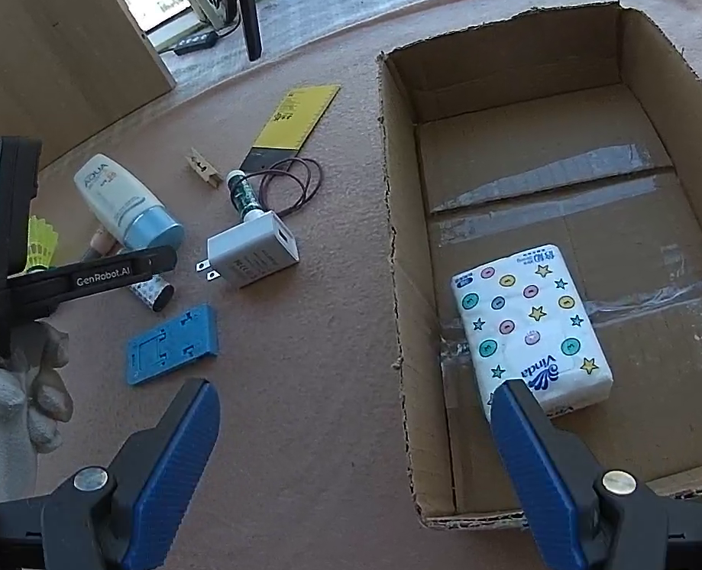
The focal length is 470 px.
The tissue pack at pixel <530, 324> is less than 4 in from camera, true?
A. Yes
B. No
B
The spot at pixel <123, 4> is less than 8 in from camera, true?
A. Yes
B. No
B
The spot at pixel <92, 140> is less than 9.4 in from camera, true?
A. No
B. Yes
A
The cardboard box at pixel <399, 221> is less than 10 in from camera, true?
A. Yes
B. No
A
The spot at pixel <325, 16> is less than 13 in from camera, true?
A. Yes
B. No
B
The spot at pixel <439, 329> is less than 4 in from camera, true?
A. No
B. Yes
A
